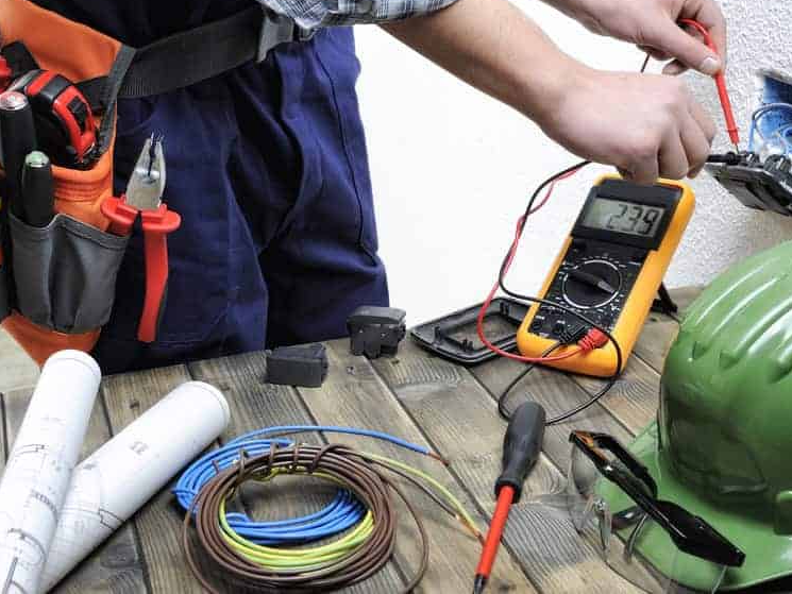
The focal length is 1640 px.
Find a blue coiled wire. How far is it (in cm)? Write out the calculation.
Position in the image: (292, 525)
Edge pixels: (175, 482), (428, 453)
Size in pixels = sqrt((428 - 175)**2 + (482 - 453)**2) = 255 px
Real size ~ 17.4 cm
Distance from the camera = focal length * real size / size in pixels = 1640 * 17.4 / 255 = 111.9 cm
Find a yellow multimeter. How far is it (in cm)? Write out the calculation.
Position in the image: (609, 270)
Edge pixels: (552, 366), (664, 179)
Size in pixels = sqrt((664 - 552)**2 + (366 - 179)**2) = 218 px
Real size ~ 18.0 cm
Distance from the camera = focal length * real size / size in pixels = 1640 * 18.0 / 218 = 135.4 cm
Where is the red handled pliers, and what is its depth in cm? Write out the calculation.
Position in the image: (151, 226)
Edge pixels: (145, 141), (151, 341)
Size in pixels = sqrt((151 - 145)**2 + (341 - 141)**2) = 200 px
Real size ~ 15.5 cm
Distance from the camera = focal length * real size / size in pixels = 1640 * 15.5 / 200 = 127.1 cm
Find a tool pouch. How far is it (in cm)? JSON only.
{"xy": [79, 226], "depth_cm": 126.0}
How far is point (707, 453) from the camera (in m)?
1.100
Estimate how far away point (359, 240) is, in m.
1.501
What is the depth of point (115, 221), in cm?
127.0
